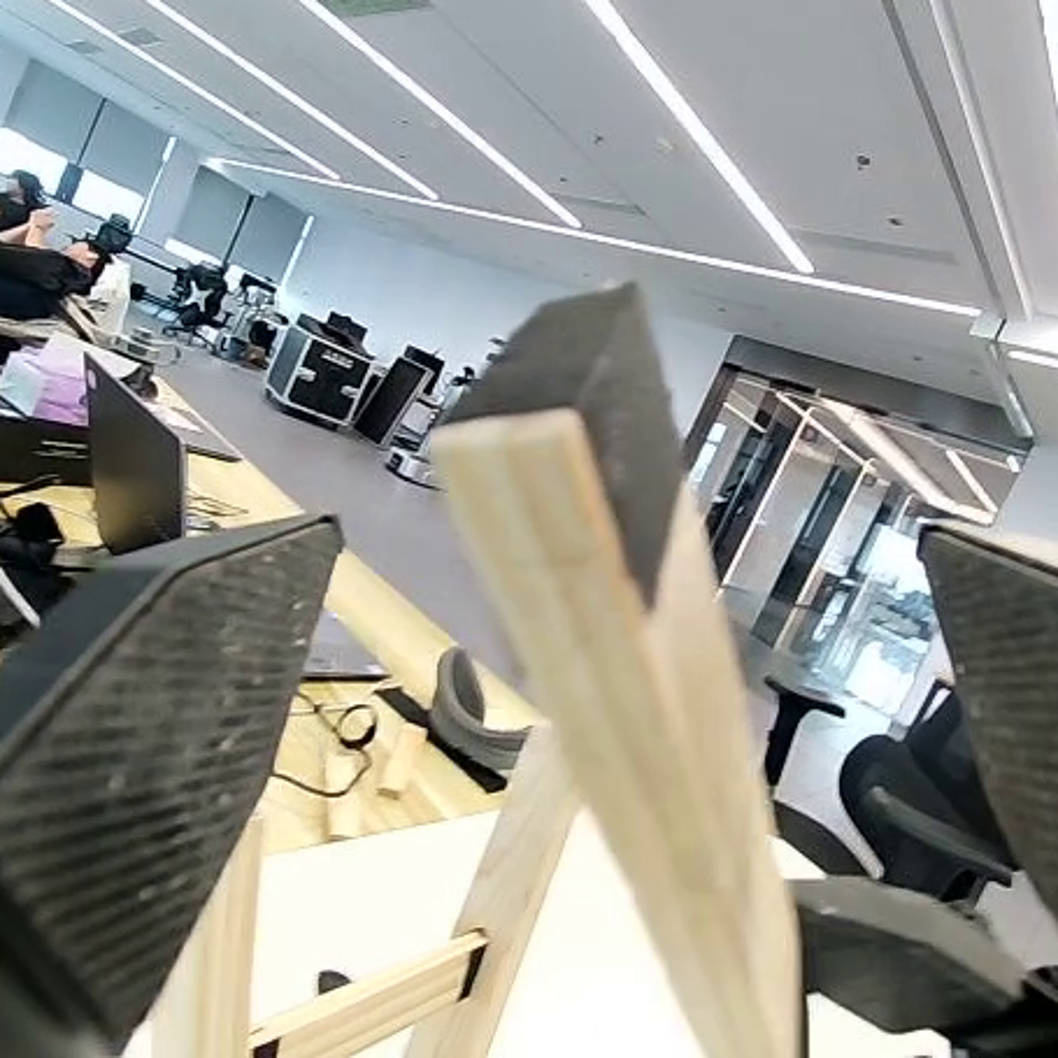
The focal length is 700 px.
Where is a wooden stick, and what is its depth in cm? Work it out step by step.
Position in the image: (524, 849)
Opposite edges: (471, 889), (536, 914)
Apparent size = sqrt((536 - 471)**2 + (914 - 889)**2) = 70 px
Physical size ~ 3.3 cm
Depth = focal length * physical size / apparent size = 700 * 3.3 / 70 = 33.0 cm
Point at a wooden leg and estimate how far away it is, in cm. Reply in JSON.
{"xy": [203, 1012], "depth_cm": 21.0}
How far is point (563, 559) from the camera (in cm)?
7.1
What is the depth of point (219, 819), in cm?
6.8
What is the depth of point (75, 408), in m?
0.989
